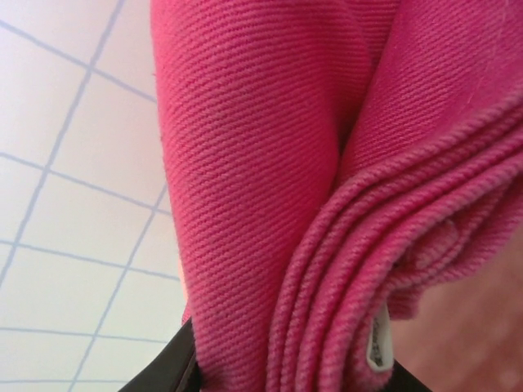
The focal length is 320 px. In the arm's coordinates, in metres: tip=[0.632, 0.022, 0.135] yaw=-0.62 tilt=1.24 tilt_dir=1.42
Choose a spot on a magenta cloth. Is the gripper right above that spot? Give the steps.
Magenta cloth: pixel (341, 135)
Spot straight below the gripper: (409, 335)
Error right in the picture: about 0.043 m, after correcting for the viewing angle (in raw pixels, the point is left of the landing spot)
Error up in the picture: about 0.032 m
Picture right, in the arm's axes = (cos(yaw), sin(yaw)) = (cos(-0.62), sin(-0.62)) = (0.814, -0.581)
Picture up, in the arm's axes = (-sin(yaw), cos(yaw)) = (0.581, 0.814)
Move = error right * picture right + error up * picture up = 0.043 * (0.814, -0.581) + 0.032 * (0.581, 0.814) = (0.054, 0.001) m
Target = tip + move = (0.632, 0.022) + (0.054, 0.001) = (0.686, 0.023) m
Distance to move = sqrt(0.054^2 + 0.001^2) = 0.054 m
Lined up (within 0.02 m)? 0.054 >= 0.02, so no
